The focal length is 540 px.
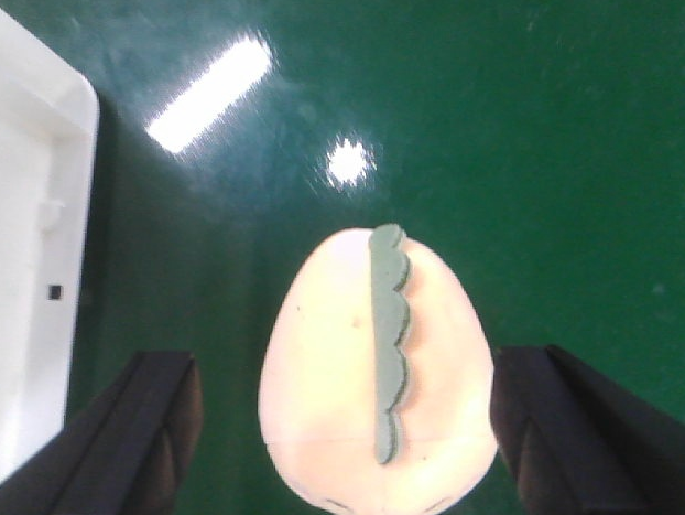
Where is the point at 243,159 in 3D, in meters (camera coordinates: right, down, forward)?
(-0.045, -0.045, 0.248)

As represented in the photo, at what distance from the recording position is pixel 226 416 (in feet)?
0.745

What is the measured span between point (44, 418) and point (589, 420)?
8.45 inches

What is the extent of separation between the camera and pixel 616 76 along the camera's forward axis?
0.230 m

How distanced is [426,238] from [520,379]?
0.445 feet

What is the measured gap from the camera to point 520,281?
220 millimetres

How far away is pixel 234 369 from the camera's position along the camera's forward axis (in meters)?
0.230

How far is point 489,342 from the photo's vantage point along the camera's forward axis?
21.8 cm

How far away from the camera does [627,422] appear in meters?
0.078

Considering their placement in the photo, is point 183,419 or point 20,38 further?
point 20,38

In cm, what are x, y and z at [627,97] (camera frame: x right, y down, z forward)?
(11.9, -6.7, 22.8)

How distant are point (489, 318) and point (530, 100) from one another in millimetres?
96

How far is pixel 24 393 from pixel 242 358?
8.9cm

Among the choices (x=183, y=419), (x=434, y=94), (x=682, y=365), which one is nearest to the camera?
(x=183, y=419)

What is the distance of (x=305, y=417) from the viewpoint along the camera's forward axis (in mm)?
156

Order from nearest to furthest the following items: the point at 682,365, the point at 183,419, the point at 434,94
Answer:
the point at 183,419 < the point at 682,365 < the point at 434,94

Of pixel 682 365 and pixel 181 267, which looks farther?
pixel 181 267

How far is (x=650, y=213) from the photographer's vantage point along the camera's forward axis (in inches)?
8.58

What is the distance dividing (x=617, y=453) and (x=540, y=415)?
0.49 inches

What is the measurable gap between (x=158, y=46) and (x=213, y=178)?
0.246 ft

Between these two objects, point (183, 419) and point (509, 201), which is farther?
point (509, 201)

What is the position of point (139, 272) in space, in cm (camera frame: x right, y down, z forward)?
(-9.1, 0.7, 24.5)

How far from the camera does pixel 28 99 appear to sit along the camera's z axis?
22.2 cm
